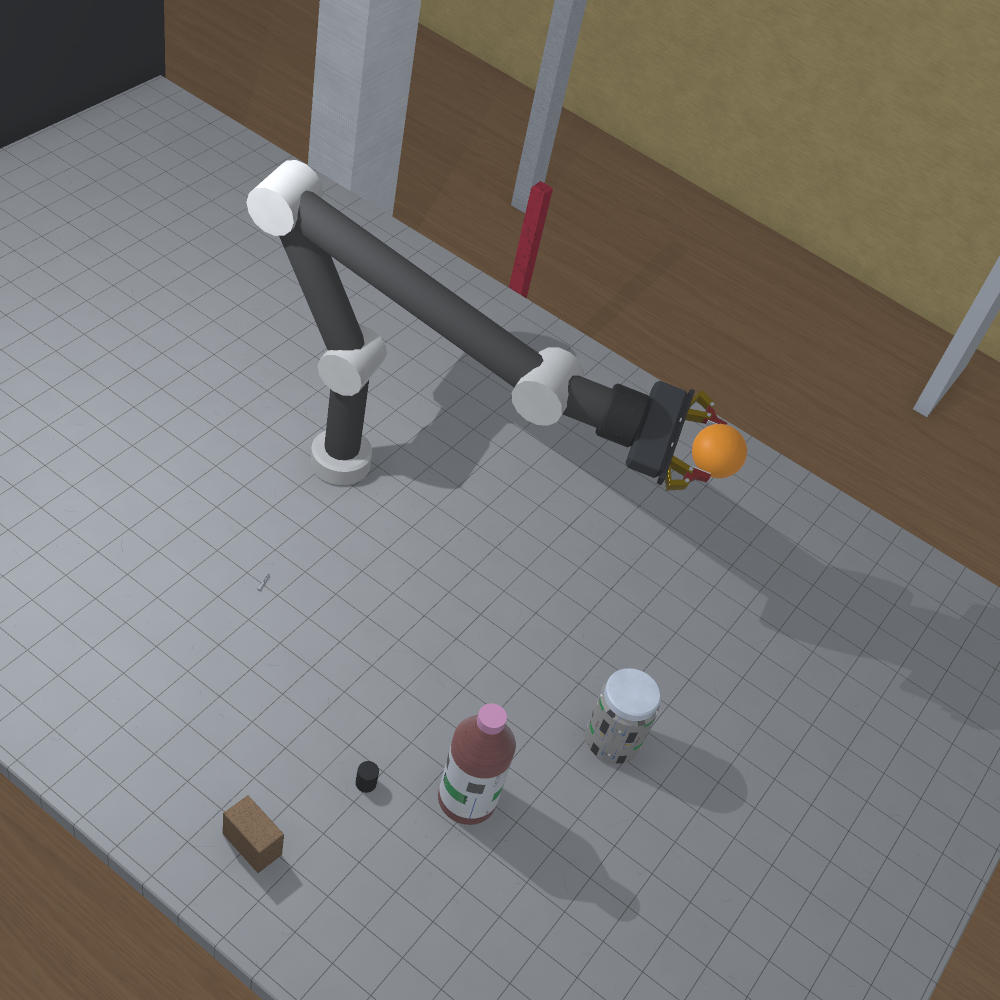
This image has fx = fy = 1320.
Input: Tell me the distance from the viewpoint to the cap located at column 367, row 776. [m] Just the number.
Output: 1.48
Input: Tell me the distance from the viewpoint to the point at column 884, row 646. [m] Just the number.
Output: 1.77
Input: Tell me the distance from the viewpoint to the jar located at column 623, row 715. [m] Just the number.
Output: 1.50
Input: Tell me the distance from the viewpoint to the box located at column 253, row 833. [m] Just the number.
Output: 1.39
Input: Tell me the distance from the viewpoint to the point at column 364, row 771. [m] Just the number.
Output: 1.48
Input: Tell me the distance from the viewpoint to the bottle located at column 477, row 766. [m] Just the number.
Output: 1.40
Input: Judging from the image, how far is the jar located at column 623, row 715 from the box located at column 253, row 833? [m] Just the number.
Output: 0.43
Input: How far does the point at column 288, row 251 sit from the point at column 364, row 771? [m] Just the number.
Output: 0.61
